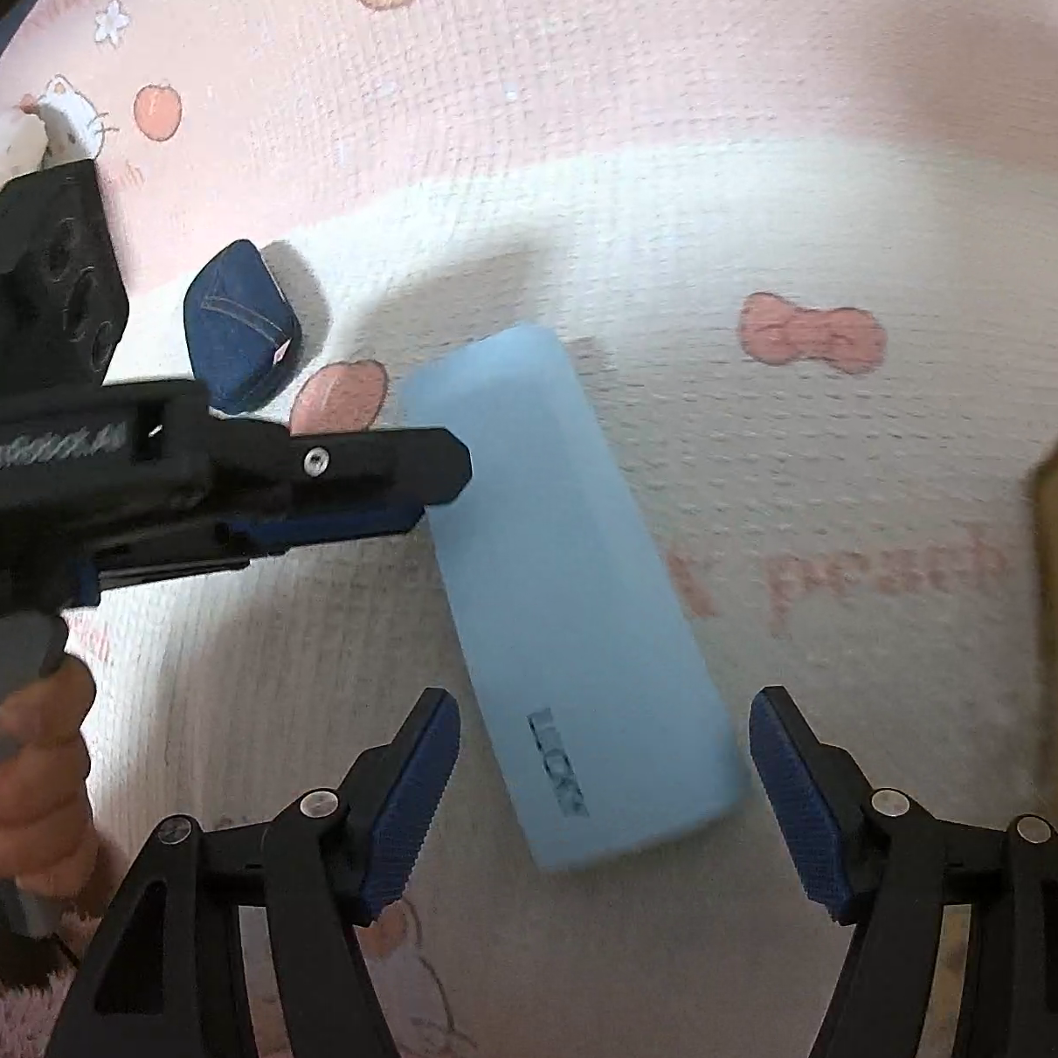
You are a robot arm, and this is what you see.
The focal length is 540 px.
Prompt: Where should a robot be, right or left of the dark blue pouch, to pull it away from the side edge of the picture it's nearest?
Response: right

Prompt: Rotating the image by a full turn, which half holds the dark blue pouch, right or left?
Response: left

